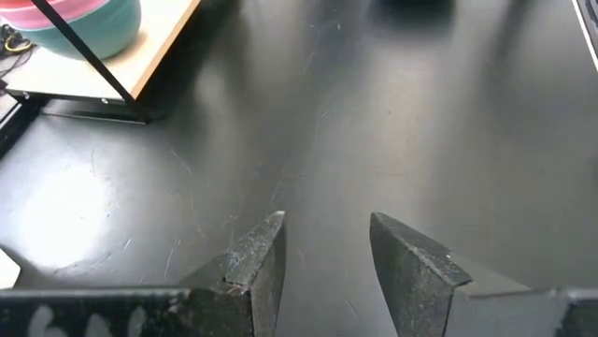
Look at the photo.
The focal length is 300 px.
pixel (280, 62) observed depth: 42 centimetres
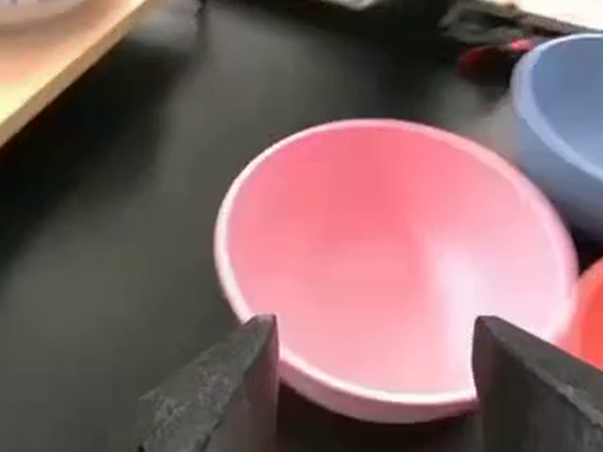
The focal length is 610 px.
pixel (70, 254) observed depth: 33 centimetres
